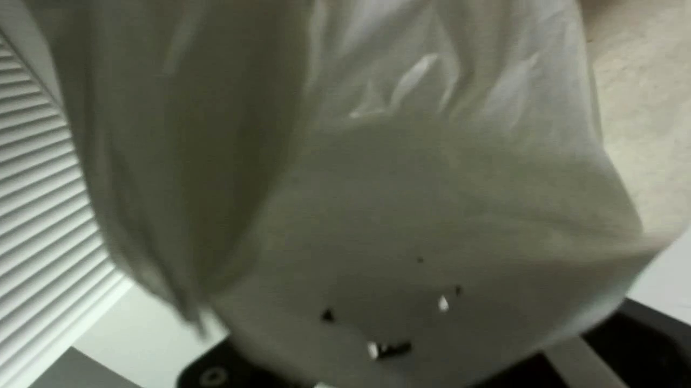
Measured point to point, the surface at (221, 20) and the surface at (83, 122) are 9.4 centimetres apart.
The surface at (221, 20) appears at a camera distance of 17.0 centimetres.
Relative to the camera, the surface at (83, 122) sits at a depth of 20.2 centimetres.
